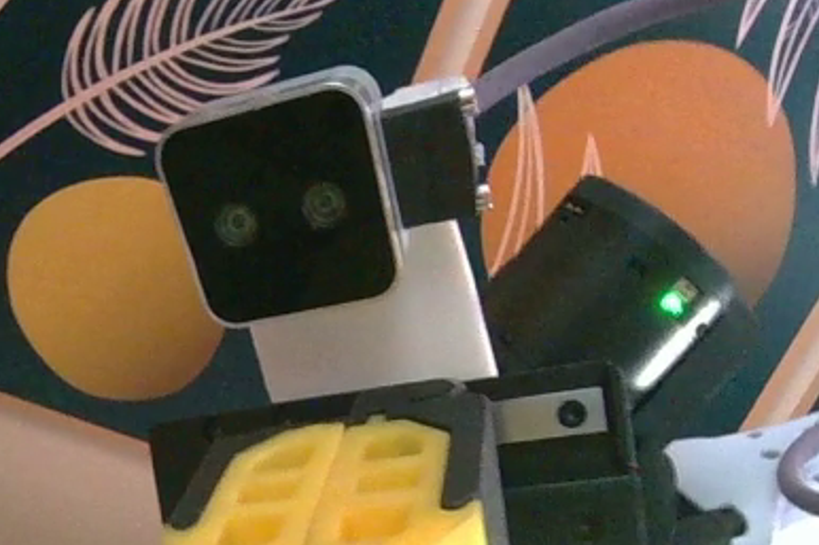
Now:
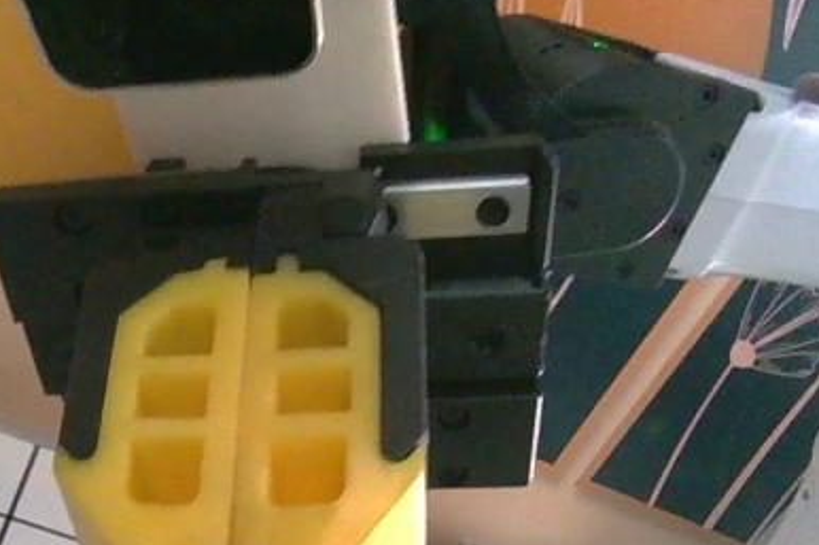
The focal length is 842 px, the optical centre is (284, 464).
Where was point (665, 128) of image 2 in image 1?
moved
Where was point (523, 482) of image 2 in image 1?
moved
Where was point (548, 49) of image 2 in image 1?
moved
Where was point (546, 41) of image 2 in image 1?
moved
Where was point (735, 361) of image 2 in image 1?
out of view
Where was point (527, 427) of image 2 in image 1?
moved
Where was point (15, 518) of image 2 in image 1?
out of view
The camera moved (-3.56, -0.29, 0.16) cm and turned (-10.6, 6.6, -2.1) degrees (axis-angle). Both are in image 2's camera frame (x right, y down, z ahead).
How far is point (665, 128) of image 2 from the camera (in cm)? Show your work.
Same point in image 1: it moved, so can't triangulate
Estimated depth ≈ 22.0 cm
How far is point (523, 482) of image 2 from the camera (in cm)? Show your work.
Same point in image 1: it moved, so can't triangulate
Estimated depth ≈ 17.6 cm
